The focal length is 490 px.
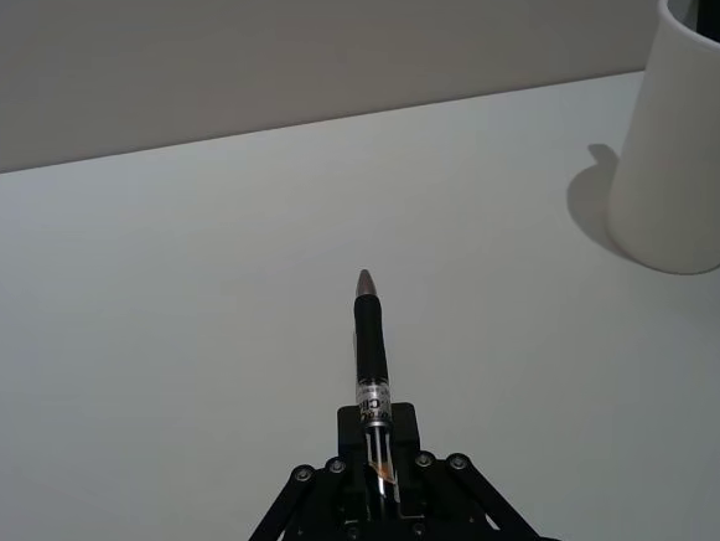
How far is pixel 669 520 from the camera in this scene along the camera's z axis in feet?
0.588

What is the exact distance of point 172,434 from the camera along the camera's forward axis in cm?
19.7

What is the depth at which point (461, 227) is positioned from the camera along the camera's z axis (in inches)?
10.39

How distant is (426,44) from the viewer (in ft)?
1.087

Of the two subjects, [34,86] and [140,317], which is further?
[34,86]

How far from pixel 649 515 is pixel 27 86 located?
38.5 cm

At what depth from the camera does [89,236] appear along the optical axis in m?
0.260

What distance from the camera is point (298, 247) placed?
0.255 m

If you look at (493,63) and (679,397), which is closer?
(679,397)

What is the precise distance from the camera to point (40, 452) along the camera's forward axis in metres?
0.191

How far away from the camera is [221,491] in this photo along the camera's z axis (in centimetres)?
18.5

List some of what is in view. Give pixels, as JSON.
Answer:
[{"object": "pen", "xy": [371, 364]}]

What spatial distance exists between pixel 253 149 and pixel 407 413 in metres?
0.206

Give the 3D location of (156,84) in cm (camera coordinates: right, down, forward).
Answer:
(-13.1, -11.9, 30.8)

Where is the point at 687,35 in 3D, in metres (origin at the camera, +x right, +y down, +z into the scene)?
(0.117, -0.084, 0.171)

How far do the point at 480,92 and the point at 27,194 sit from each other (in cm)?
31.1

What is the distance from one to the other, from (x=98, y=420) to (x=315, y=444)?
0.294ft

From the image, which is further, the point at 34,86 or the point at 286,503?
the point at 34,86
